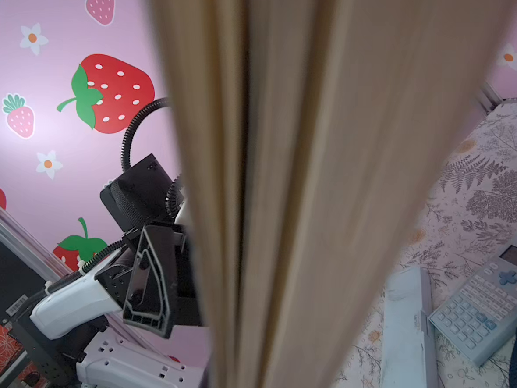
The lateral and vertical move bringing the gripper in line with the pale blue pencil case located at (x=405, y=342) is 20.9 cm right and 29.5 cm down.
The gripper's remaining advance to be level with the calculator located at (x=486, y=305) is 19.0 cm.
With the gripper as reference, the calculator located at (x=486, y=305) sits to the right.
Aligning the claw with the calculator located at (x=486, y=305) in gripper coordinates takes 29.1 cm right and 22.2 cm down.
